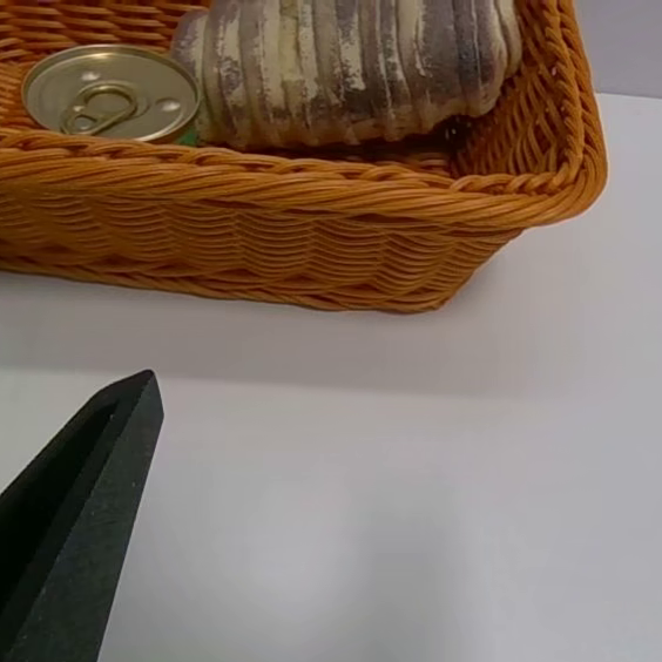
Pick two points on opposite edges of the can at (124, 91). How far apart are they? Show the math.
Actual size ≈ 6.9 cm
Edge pixels: (23, 81), (201, 100)
Size in the image = √((201 - 23)² + (100 - 81)²) = 179 px
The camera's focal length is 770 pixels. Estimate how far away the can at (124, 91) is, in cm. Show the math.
Depth = focal length · actual size / size in the image = 770 · 6.9 / 179 = 29.7 cm
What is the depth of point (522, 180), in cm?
24.0
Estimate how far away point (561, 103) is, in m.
0.277
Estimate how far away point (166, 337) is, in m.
0.309
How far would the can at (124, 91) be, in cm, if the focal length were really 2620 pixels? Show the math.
Depth = focal length · actual size / size in the image = 2620 · 6.9 / 179 = 101.0 cm
